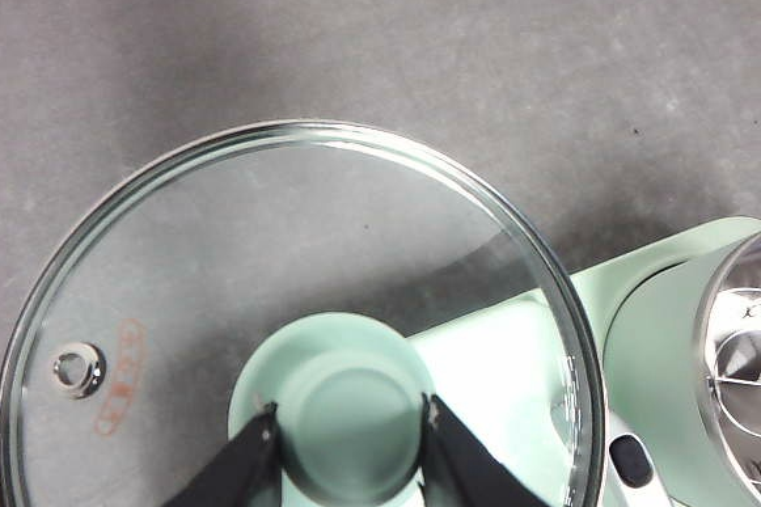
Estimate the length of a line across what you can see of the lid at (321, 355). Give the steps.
Physical span ≈ 15.1 cm
Edges: (7, 355), (595, 355)
Span in pixels = 595 - 7 = 588 px
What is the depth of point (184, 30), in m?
0.430
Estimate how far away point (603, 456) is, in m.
0.161
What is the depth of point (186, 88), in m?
0.422
